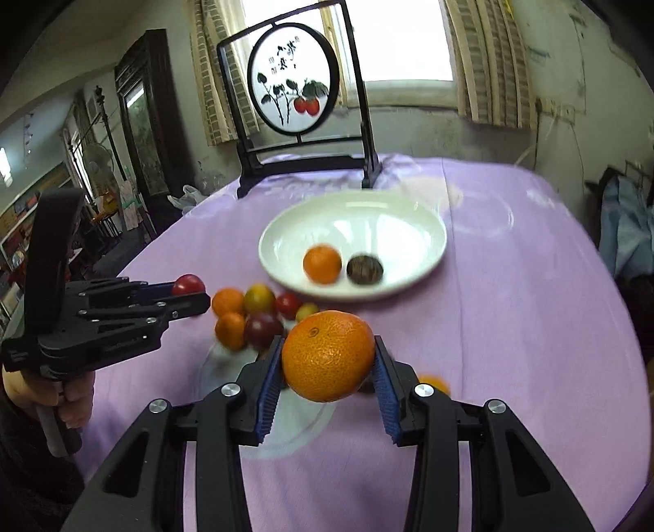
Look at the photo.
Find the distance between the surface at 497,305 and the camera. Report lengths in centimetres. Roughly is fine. 23
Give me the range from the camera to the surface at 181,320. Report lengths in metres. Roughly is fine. 0.30
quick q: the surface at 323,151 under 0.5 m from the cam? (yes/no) no
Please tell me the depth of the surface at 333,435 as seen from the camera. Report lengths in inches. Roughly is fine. 7
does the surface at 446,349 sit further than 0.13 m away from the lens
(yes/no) yes
